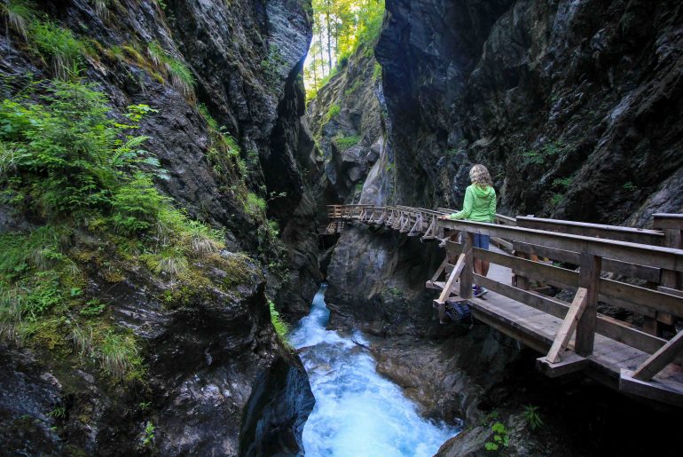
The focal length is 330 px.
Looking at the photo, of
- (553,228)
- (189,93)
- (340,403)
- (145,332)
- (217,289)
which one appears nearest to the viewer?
(145,332)

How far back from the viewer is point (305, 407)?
6551 mm

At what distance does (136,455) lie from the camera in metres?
2.99

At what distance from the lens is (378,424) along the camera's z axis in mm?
8891

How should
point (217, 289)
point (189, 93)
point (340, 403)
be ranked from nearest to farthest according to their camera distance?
point (217, 289) < point (189, 93) < point (340, 403)

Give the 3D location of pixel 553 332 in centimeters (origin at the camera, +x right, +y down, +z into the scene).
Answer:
(218, 107, 345)

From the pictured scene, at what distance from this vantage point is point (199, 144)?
688cm

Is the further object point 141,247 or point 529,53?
point 529,53

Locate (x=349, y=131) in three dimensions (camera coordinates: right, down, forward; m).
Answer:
(0.70, -9.02, 31.19)

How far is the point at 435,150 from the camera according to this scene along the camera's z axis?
1606cm

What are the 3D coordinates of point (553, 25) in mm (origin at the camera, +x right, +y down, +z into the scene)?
(5881, -5623, 9258)

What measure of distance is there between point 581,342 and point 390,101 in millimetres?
18097

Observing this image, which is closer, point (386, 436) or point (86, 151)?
point (86, 151)

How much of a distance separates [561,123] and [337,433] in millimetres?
9831

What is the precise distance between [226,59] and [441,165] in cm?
987

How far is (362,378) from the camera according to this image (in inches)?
440

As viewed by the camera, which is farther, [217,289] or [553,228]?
[553,228]

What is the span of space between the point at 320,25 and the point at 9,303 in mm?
41826

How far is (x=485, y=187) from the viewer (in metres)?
4.92

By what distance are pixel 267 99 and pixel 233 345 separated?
1101 cm

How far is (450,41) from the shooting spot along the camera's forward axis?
14188 millimetres

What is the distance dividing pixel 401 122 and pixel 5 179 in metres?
17.9

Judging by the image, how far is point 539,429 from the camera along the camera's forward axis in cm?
531
